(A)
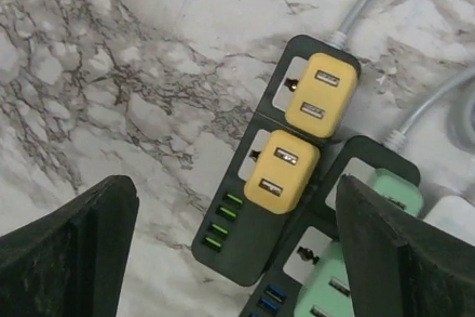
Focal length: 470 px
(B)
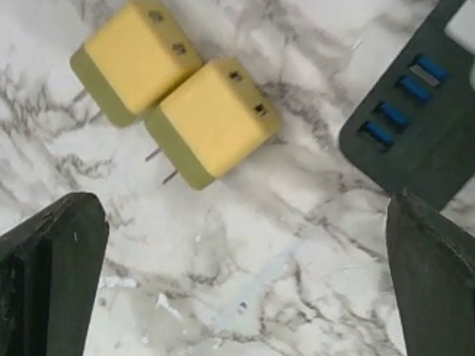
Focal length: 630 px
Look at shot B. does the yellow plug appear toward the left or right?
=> Left
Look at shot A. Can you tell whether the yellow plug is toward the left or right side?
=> Right
